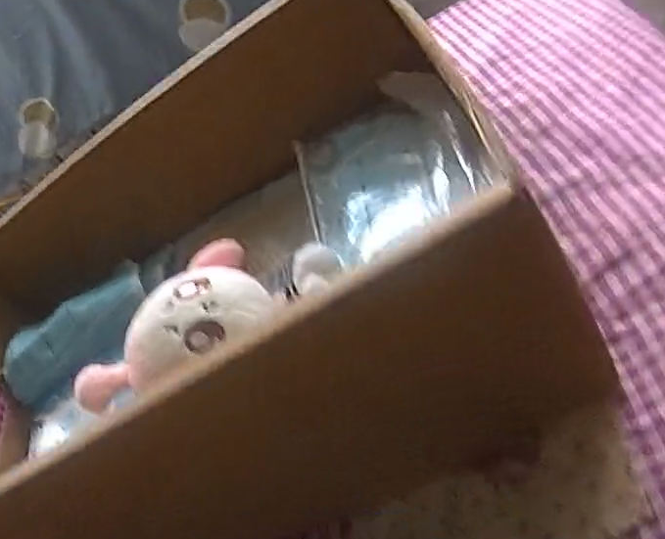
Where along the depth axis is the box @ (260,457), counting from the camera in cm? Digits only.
28
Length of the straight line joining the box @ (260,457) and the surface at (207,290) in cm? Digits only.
11
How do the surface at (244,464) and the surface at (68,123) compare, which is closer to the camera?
surface at (244,464)
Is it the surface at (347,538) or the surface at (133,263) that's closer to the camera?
surface at (347,538)
